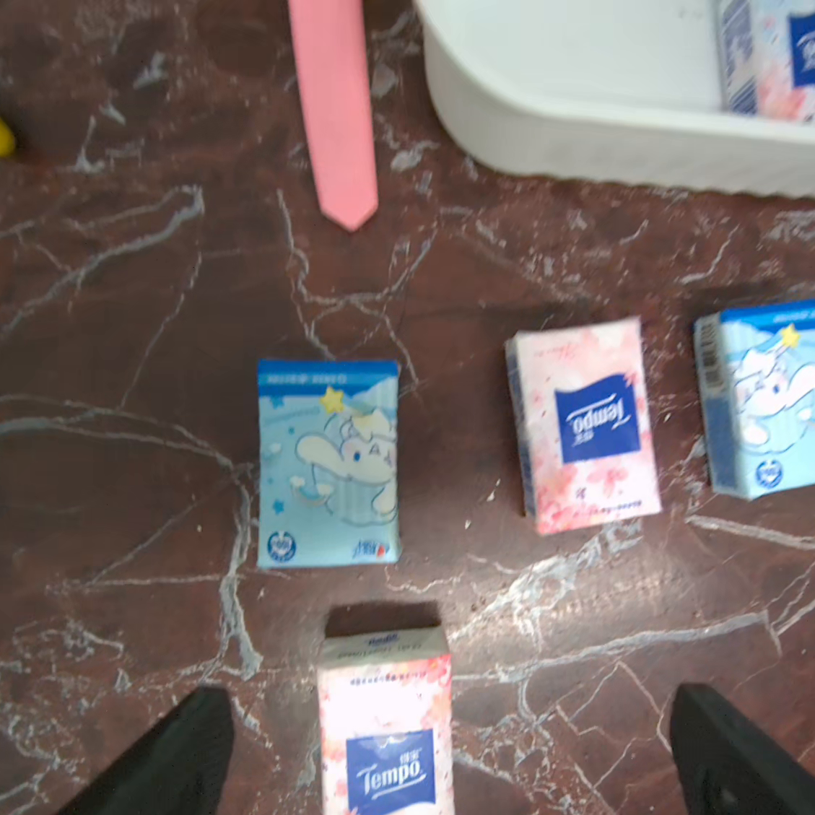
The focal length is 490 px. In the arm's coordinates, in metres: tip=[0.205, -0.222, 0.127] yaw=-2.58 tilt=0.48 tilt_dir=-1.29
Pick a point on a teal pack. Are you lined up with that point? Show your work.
Teal pack: pixel (328, 404)
Where the gripper would land: (411, 553)
Offset right in the picture ≈ -0.032 m
Offset up in the picture ≈ 0.059 m
Picture right, in the arm's axes = (cos(yaw), sin(yaw)) = (cos(-2.58), sin(-2.58)) = (-0.846, -0.533)
Picture up, in the arm's axes = (-sin(yaw), cos(yaw)) = (0.533, -0.846)
Move = offset right * picture right + offset up * picture up = -0.032 * (-0.846, -0.533) + 0.059 * (0.533, -0.846) = (0.059, -0.033) m
New position = tip + move = (0.205, -0.222) + (0.059, -0.033) = (0.264, -0.255) m
Length of the move = sqrt(0.059^2 + (-0.033)^2) = 0.068 m
Lined up (within 0.02 m)? 0.068 >= 0.02, so no
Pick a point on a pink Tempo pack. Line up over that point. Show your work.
Pink Tempo pack: pixel (578, 392)
Where the gripper would land: (411, 553)
Offset right in the picture ≈ 0.062 m
Offset up in the picture ≈ 0.064 m
Picture right, in the arm's axes = (cos(yaw), sin(yaw)) = (cos(-2.58), sin(-2.58)) = (-0.846, -0.533)
Picture up, in the arm's axes = (-sin(yaw), cos(yaw)) = (0.533, -0.846)
Move = offset right * picture right + offset up * picture up = 0.062 * (-0.846, -0.533) + 0.064 * (0.533, -0.846) = (-0.018, -0.087) m
New position = tip + move = (0.205, -0.222) + (-0.018, -0.087) = (0.187, -0.309) m
Length of the move = sqrt((-0.018)^2 + (-0.087)^2) = 0.089 m
Lined up before moving (within 0.02 m)? 0.089 >= 0.02, so no
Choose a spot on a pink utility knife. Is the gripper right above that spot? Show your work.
Pink utility knife: pixel (338, 136)
Where the gripper would land: (411, 553)
Offset right in the picture ≈ -0.030 m
Offset up in the picture ≈ 0.161 m
Picture right, in the arm's axes = (cos(yaw), sin(yaw)) = (cos(-2.58), sin(-2.58)) = (-0.846, -0.533)
Picture up, in the arm's axes = (-sin(yaw), cos(yaw)) = (0.533, -0.846)
Move = offset right * picture right + offset up * picture up = -0.030 * (-0.846, -0.533) + 0.161 * (0.533, -0.846) = (0.111, -0.120) m
New position = tip + move = (0.205, -0.222) + (0.111, -0.120) = (0.316, -0.342) m
Length of the move = sqrt(0.111^2 + (-0.120)^2) = 0.163 m
Lined up (within 0.02 m)? 0.163 >= 0.02, so no
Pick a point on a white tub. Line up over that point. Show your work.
White tub: pixel (626, 58)
Where the gripper would land: (411, 553)
Offset right in the picture ≈ 0.095 m
Offset up in the picture ≈ 0.203 m
Picture right, in the arm's axes = (cos(yaw), sin(yaw)) = (cos(-2.58), sin(-2.58)) = (-0.846, -0.533)
Picture up, in the arm's axes = (-sin(yaw), cos(yaw)) = (0.533, -0.846)
Move = offset right * picture right + offset up * picture up = 0.095 * (-0.846, -0.533) + 0.203 * (0.533, -0.846) = (0.028, -0.222) m
New position = tip + move = (0.205, -0.222) + (0.028, -0.222) = (0.233, -0.444) m
Length of the move = sqrt(0.028^2 + (-0.222)^2) = 0.224 m
Lined up before moving (within 0.02 m)? 0.224 >= 0.02, so no
